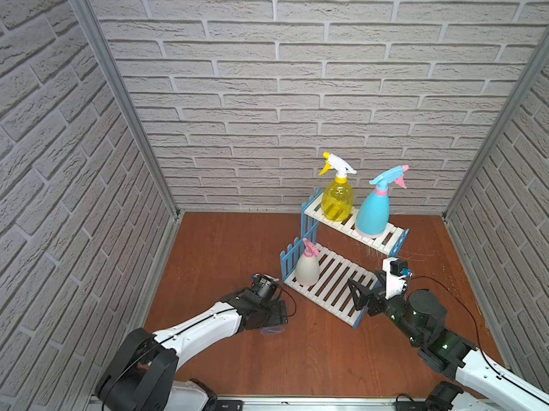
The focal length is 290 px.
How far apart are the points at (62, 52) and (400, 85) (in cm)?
87.8
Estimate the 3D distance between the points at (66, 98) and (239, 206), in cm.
67.2
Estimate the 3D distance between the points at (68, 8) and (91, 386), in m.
0.962
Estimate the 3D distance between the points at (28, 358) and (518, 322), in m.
1.259
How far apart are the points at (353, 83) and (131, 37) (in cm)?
62.3
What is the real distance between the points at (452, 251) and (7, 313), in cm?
128.6
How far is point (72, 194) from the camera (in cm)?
69.7
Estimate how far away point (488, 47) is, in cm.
78.9
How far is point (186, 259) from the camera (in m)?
1.085
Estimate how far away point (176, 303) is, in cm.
95.8
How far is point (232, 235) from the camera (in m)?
1.162
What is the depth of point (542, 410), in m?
0.455
